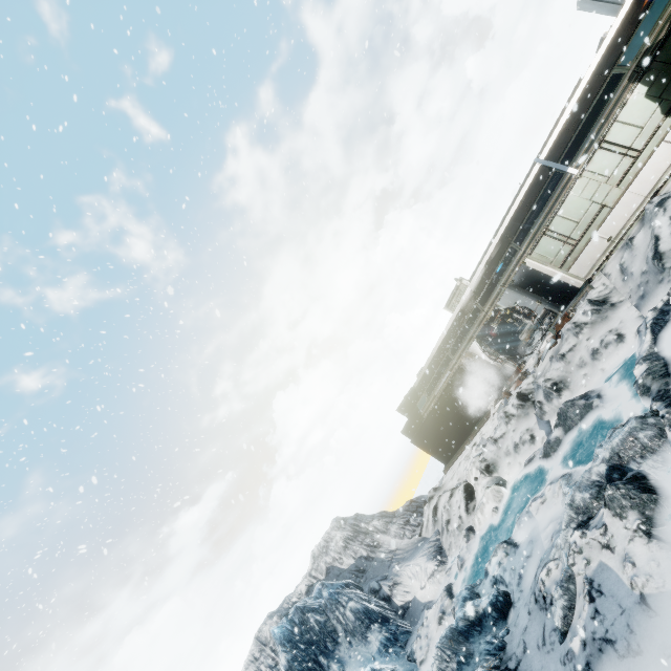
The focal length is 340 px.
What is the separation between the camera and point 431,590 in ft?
49.2

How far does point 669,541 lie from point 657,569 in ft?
1.81

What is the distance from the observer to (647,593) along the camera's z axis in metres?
5.59

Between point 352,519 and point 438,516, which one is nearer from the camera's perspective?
point 438,516

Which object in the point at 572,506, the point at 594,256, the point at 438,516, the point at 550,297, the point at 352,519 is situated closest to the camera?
the point at 572,506

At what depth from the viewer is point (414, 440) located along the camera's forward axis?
23609 millimetres

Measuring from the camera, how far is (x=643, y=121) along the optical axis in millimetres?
12422

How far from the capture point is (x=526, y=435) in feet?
44.9

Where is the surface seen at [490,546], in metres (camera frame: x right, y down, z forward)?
(5.96, 8.15, 12.94)

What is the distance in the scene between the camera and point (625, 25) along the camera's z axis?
1345 cm

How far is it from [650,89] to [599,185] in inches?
126

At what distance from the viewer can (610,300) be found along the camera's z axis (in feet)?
41.7

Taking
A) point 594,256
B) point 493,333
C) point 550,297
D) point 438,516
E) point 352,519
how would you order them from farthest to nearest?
1. point 493,333
2. point 352,519
3. point 438,516
4. point 550,297
5. point 594,256

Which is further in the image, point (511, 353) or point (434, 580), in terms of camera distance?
point (511, 353)

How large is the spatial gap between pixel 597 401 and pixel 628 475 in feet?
12.6

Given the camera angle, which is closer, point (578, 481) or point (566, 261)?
point (578, 481)

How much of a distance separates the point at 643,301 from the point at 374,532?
19.0 meters

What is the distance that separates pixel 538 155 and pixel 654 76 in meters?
7.71

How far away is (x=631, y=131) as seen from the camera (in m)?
12.7

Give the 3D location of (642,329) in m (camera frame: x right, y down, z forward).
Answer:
(9.45, -0.18, 10.34)

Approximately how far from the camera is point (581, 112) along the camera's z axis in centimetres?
1483

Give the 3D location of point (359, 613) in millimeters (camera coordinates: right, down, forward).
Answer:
(1145, 13508, 16281)

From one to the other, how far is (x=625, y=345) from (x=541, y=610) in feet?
27.1
